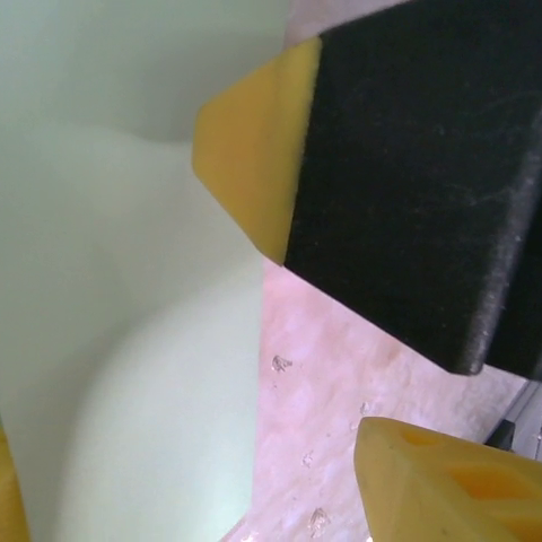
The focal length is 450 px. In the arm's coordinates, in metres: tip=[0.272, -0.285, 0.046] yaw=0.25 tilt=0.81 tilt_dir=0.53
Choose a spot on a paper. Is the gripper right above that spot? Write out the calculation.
Paper: at (113, 281)
Where the gripper would land: (128, 383)
Error right in the image ≈ -0.002 m
Error up in the image ≈ 0.027 m
Image right, in the arm's axes = (cos(yaw), sin(yaw)) = (cos(0.25), sin(0.25)) = (0.969, 0.247)
Image up, in the arm's axes = (-sin(yaw), cos(yaw)) = (-0.247, 0.969)
Move = error right × image right + error up × image up = -0.002 × (0.969, 0.247) + 0.027 × (-0.247, 0.969) = (-0.009, 0.026) m
Goal = tip + move = (0.272, -0.285) + (-0.009, 0.026) = (0.263, -0.259) m
Distance to move = √((-0.009)² + 0.026²) = 0.028 m
Lined up (within 0.02 m)? 0.028 ≥ 0.02, so no
